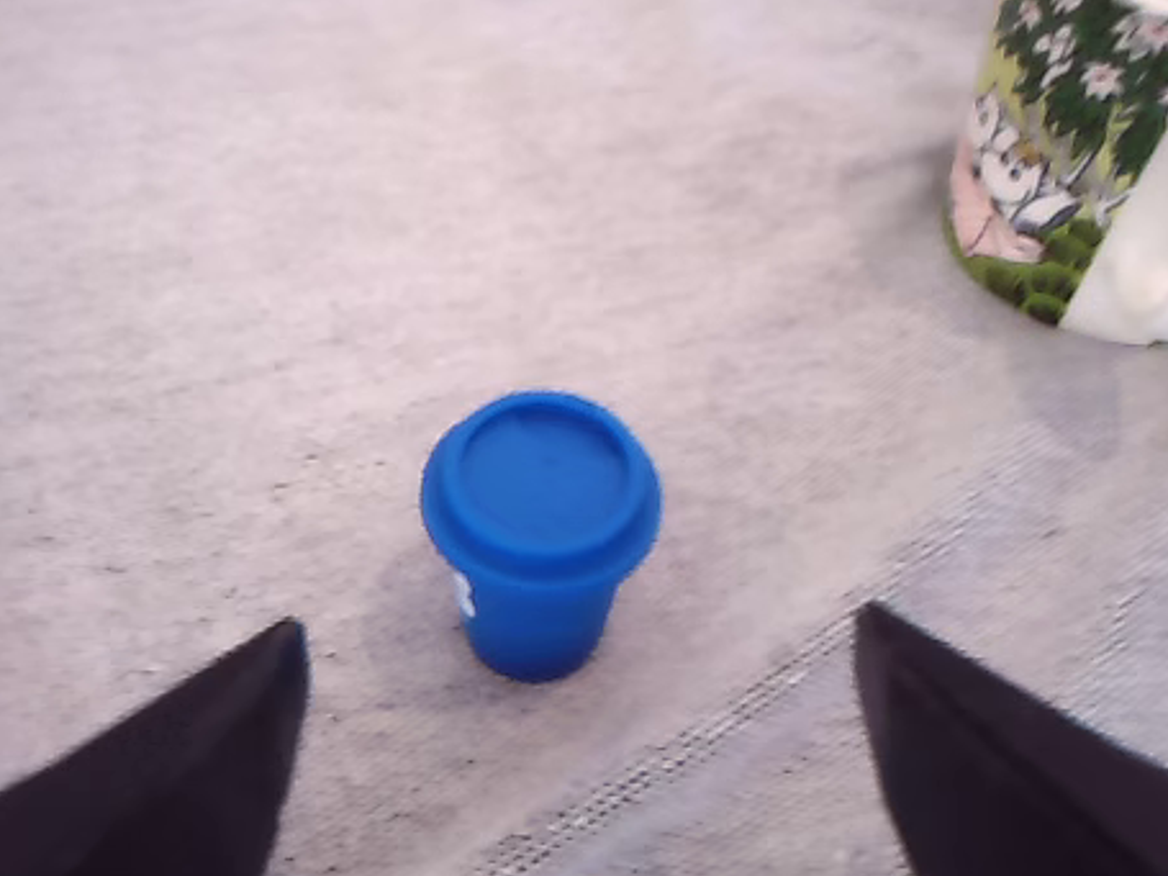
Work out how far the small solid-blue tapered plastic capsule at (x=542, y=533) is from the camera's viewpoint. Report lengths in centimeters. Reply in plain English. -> The range from the camera to the small solid-blue tapered plastic capsule at (x=542, y=533) is 17 cm.
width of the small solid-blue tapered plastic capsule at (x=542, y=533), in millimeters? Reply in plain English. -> The span of the small solid-blue tapered plastic capsule at (x=542, y=533) from edge to edge is 32 mm.
